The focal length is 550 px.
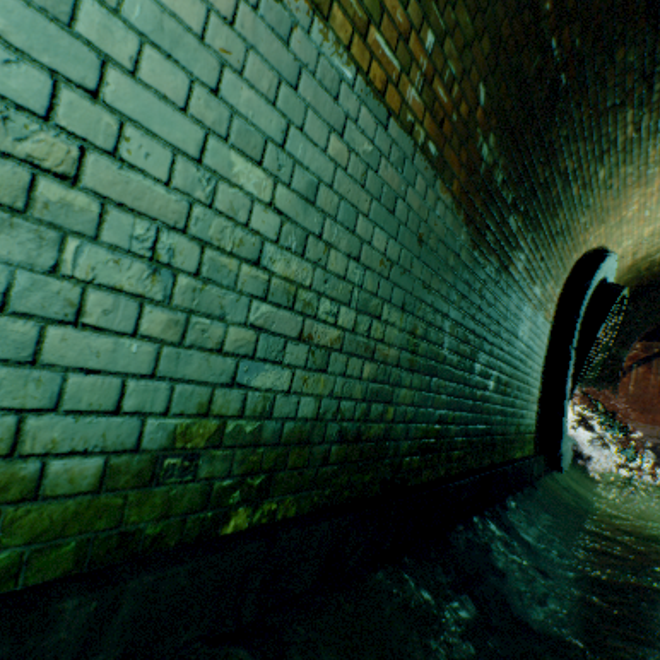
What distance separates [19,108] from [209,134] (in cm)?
49

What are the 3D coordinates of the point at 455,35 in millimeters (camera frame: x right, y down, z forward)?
(608, -1418, 2635)

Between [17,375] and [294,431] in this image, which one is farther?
[294,431]

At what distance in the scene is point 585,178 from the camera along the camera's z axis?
5636 millimetres

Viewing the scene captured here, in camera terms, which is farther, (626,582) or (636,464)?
(636,464)

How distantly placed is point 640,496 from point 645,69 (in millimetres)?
7784

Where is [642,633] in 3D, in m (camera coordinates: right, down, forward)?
(1.79, 1.73, 3.06)

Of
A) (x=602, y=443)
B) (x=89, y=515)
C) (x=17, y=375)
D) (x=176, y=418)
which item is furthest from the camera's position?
(x=602, y=443)

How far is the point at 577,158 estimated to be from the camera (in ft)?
16.8

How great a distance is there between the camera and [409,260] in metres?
2.67

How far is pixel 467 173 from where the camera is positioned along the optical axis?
319 cm

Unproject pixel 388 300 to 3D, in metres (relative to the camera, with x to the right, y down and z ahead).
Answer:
(0.28, -0.14, 2.53)

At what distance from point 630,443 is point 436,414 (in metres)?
26.1

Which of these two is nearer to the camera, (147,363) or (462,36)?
(147,363)

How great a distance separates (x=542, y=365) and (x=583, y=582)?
3.49 m

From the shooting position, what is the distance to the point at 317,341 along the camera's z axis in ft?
6.64

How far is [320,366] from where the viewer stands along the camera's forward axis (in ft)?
6.80

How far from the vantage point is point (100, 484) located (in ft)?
4.19

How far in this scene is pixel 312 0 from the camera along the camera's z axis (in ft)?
5.58

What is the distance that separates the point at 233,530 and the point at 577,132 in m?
4.56

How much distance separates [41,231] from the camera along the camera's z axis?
108cm

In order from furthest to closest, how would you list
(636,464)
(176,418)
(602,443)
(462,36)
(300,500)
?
(636,464) → (602,443) → (462,36) → (300,500) → (176,418)

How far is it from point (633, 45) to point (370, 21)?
11.1 feet
